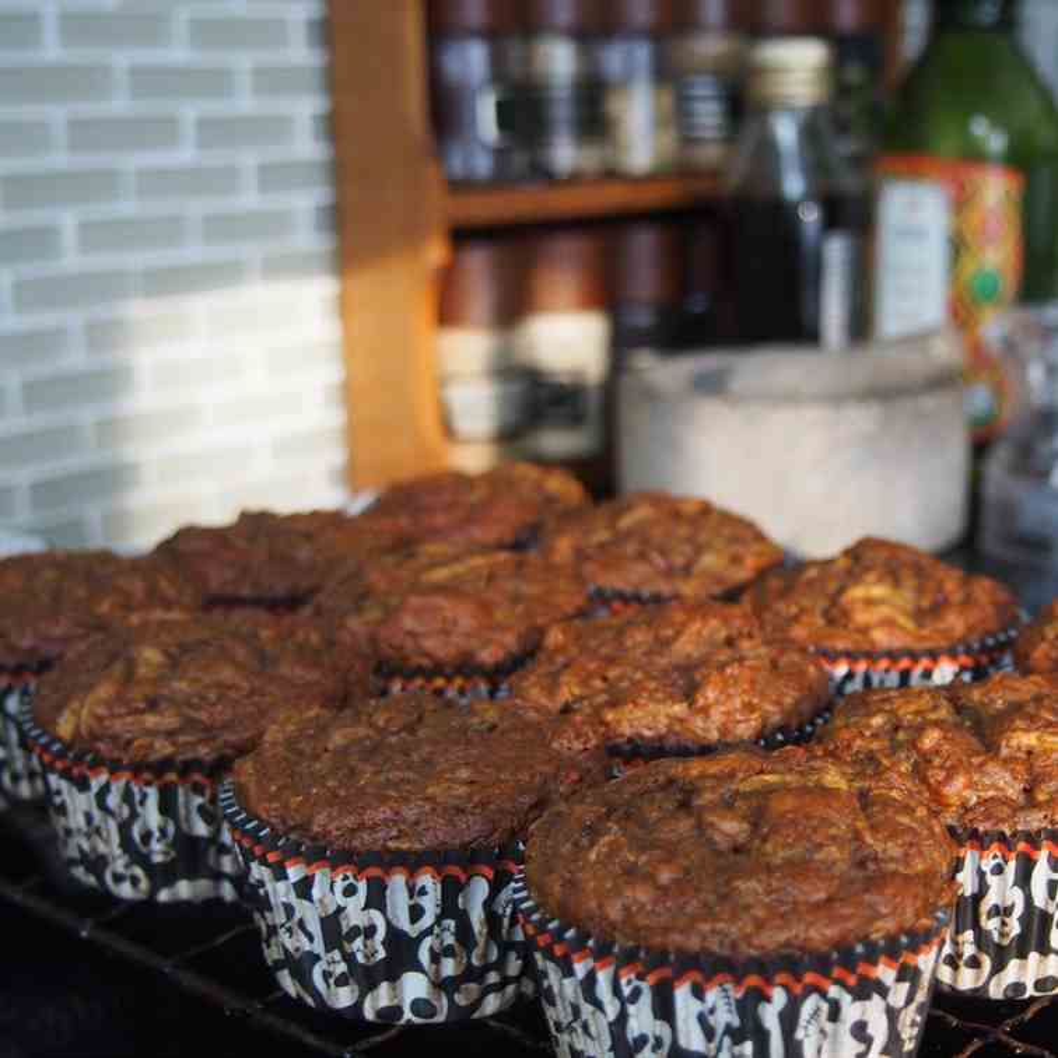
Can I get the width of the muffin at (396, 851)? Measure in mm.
70 millimetres.
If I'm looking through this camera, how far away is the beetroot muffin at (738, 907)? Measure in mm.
470 millimetres.
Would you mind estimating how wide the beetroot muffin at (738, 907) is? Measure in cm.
5.6 centimetres.
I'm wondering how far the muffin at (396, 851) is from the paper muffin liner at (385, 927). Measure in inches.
0.7 inches.
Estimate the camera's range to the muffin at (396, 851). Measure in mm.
507 millimetres.
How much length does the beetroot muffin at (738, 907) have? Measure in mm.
81 millimetres.
